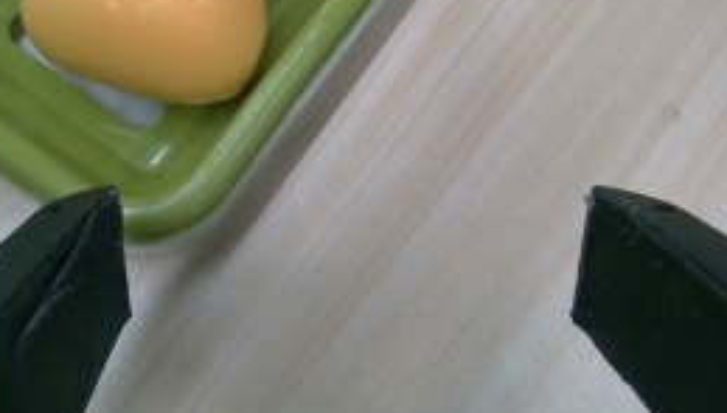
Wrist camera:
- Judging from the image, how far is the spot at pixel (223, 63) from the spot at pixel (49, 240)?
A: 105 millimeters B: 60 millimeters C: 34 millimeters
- B: 60 millimeters
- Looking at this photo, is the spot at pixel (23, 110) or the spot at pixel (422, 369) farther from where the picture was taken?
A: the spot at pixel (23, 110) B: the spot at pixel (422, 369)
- B: the spot at pixel (422, 369)
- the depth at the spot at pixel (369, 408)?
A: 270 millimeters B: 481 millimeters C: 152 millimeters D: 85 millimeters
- C: 152 millimeters
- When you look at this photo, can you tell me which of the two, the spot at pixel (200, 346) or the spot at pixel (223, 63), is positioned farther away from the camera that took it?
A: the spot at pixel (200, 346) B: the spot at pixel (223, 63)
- A: the spot at pixel (200, 346)
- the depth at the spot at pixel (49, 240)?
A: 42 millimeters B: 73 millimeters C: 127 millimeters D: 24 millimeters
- B: 73 millimeters
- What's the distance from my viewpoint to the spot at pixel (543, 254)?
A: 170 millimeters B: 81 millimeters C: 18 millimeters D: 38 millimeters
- A: 170 millimeters
